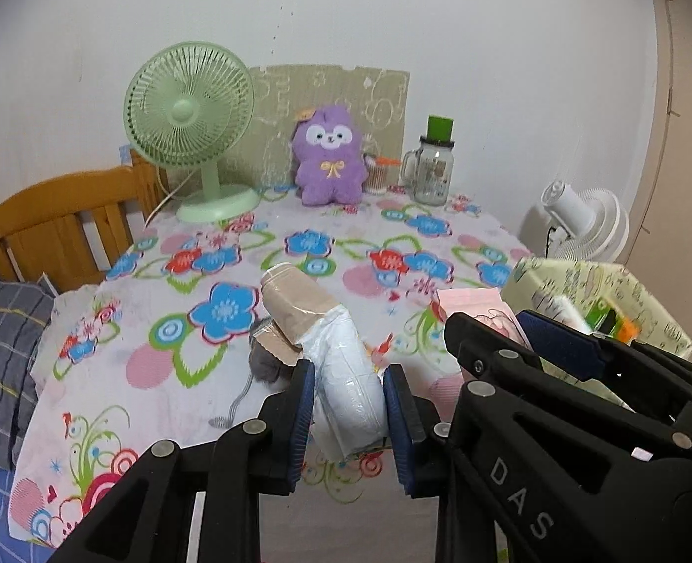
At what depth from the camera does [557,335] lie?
115 millimetres

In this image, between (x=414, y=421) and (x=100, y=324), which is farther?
(x=100, y=324)

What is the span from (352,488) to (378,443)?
114 mm

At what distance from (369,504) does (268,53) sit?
743 millimetres

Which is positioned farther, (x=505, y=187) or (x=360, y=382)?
(x=505, y=187)

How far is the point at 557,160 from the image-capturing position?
73.0 cm

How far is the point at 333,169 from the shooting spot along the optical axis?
0.55 meters

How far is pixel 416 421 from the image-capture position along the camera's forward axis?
0.08 m

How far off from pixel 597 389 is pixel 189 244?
0.53 metres

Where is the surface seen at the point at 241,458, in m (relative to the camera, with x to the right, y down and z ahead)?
(-0.025, 0.042, 0.061)

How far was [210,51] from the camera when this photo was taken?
0.32 meters

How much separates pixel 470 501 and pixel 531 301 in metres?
0.22

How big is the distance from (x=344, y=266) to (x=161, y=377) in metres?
0.26

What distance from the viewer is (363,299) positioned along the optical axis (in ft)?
1.15

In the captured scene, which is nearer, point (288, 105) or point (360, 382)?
point (360, 382)

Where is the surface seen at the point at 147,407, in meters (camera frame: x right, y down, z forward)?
(-0.177, 0.111, 0.214)

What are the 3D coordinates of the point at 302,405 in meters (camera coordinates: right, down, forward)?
(-0.014, 0.039, 0.090)

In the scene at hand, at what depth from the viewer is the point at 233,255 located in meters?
0.42

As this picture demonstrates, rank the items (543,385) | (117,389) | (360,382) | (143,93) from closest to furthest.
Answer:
(543,385) < (360,382) < (117,389) < (143,93)

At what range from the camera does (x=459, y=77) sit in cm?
58.1

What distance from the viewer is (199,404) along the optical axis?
22.5 centimetres

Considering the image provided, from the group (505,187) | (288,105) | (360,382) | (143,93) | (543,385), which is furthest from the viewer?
(505,187)

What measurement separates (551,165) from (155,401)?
107.1 cm
